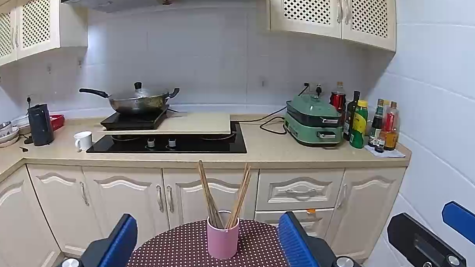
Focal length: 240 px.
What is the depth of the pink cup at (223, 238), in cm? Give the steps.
True size ≈ 7.9 cm
Edges: (207, 238), (238, 238)
Size in pixels = 238 - 207 = 31 px
Depth = focal length · true size / size in pixels = 240 · 7.9 / 31 = 61.2 cm
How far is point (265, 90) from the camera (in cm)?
140.7
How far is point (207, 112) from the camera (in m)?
1.473
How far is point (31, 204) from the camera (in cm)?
108.0
